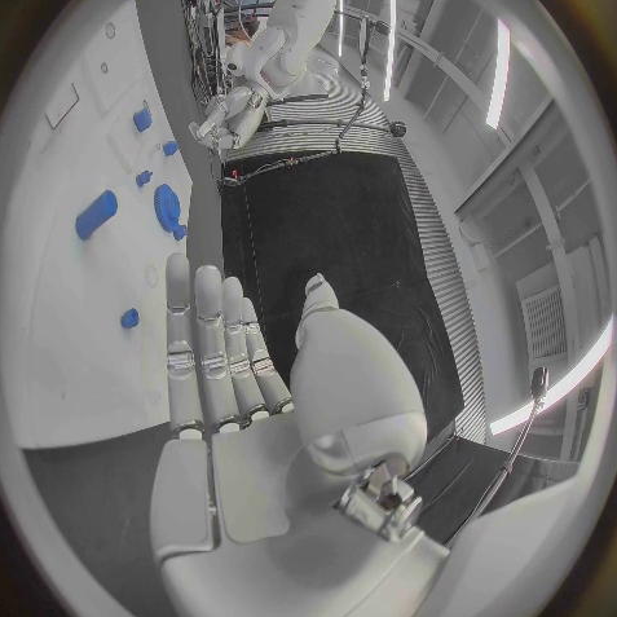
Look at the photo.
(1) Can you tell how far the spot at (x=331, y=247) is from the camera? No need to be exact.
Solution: 0.99 m
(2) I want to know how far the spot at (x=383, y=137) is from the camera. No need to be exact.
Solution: 1.34 m
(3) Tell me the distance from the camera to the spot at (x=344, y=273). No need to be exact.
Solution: 1.00 m
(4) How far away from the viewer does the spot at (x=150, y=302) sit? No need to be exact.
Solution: 0.16 m
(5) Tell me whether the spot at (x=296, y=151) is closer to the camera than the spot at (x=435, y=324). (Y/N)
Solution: Y
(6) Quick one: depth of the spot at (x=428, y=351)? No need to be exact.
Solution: 1.06 m
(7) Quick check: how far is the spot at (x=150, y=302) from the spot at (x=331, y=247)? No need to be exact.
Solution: 0.94 m
